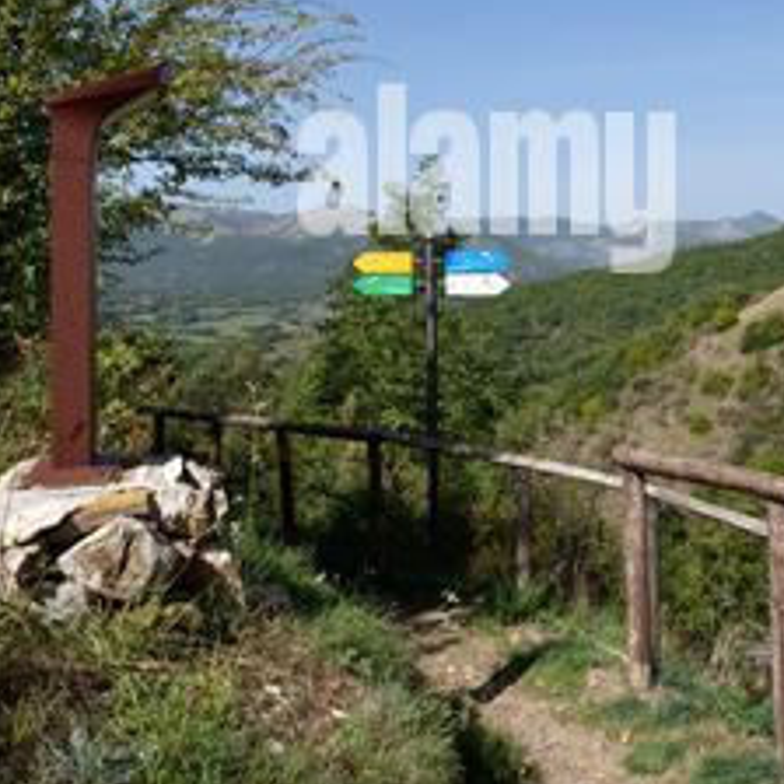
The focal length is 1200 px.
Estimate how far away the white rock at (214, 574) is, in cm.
440.6
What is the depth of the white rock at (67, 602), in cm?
396.7
